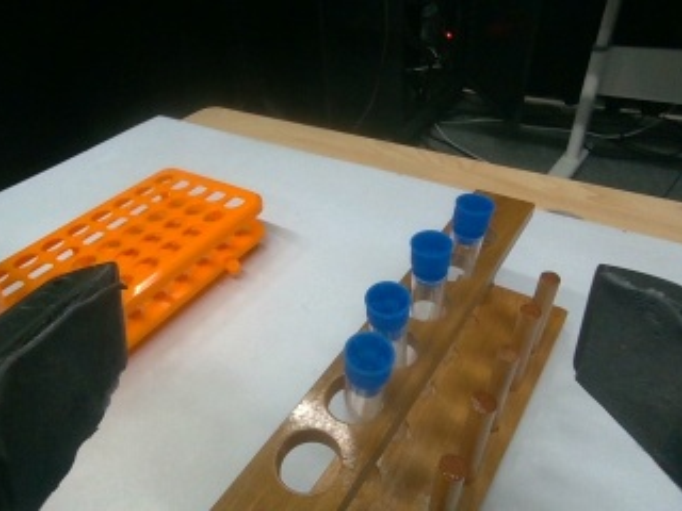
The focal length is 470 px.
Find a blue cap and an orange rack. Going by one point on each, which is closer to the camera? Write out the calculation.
Blue cap: pixel (369, 348), depth ≈ 15.3 cm
Orange rack: pixel (177, 228), depth ≈ 35.3 cm
Depths: 15.3 < 35.3
Closer: blue cap
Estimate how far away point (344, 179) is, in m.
0.479
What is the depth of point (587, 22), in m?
1.729
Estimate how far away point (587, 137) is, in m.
1.701
